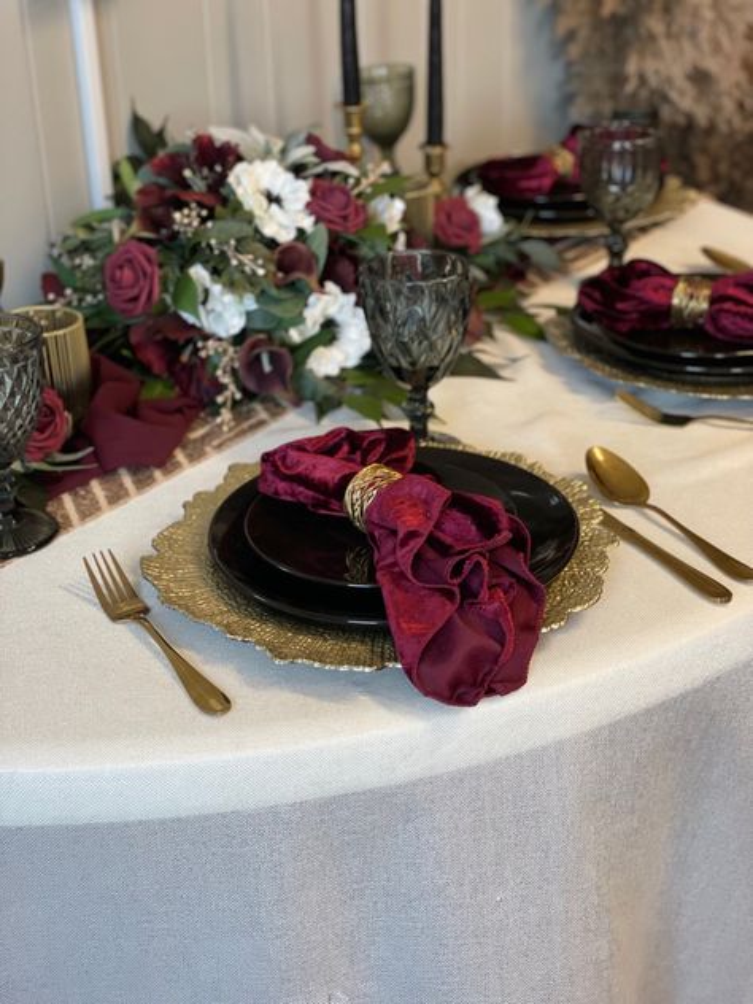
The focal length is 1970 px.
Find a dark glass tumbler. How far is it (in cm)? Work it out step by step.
Location: (417, 320)
Endpoints: (413, 251), (420, 439)
Size in the image = sqrt((420 - 413)^2 + (439 - 251)^2) = 188 px
Physical size: about 15.6 cm
Depth = focal length * physical size / size in the image = 1970 * 15.6 / 188 = 163.5 cm
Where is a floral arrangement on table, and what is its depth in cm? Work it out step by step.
Location: (262, 267)
Endpoints: (53, 267), (548, 253)
Size in the image = sqrt((548 - 53)^2 + (267 - 253)^2) = 495 px
Physical size: about 47.4 cm
Depth = focal length * physical size / size in the image = 1970 * 47.4 / 495 = 188.6 cm
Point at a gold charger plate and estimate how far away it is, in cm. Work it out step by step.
Location: (339, 644)
Endpoints: (158, 593), (606, 564)
Size in the image = sqrt((606 - 158)^2 + (593 - 564)^2) = 449 px
Physical size: about 32.9 cm
Depth = focal length * physical size / size in the image = 1970 * 32.9 / 449 = 144.3 cm
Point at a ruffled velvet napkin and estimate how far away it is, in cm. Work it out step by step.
Location: (428, 561)
Endpoints: (320, 437), (526, 675)
Size in the image = sqrt((526 - 320)^2 + (675 - 437)^2) = 315 px
Physical size: about 21.8 cm
Depth = focal length * physical size / size in the image = 1970 * 21.8 / 315 = 136.3 cm
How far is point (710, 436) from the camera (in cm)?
176.5
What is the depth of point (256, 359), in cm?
186.5
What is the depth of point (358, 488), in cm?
145.7
